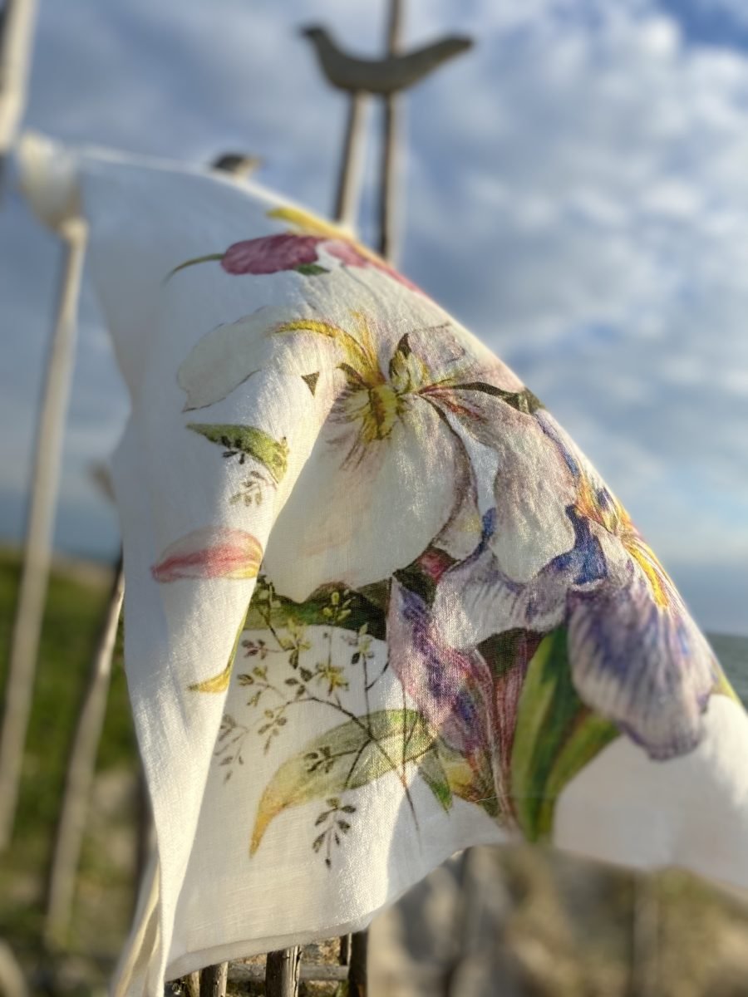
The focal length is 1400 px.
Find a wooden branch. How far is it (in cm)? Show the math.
Position in the image: (80, 776)
Opposite edges: (50, 943), (119, 563)
Span in the image = sqrt((119 - 50)**2 + (943 - 563)**2) = 386 px
Real span ~ 63.2 cm
Distance from the camera = focal length * real span / span in the image = 1400 * 63.2 / 386 = 229.2 cm
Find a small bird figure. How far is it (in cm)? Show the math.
Position in the image: (381, 68)
Opposite edges: (321, 64), (470, 46)
Span in the image = sqrt((470 - 321)**2 + (64 - 46)**2) = 150 px
Real span ~ 19.1 cm
Distance from the camera = focal length * real span / span in the image = 1400 * 19.1 / 150 = 178.3 cm
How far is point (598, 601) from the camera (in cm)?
89.7
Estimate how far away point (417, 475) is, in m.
0.927
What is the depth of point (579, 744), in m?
0.892
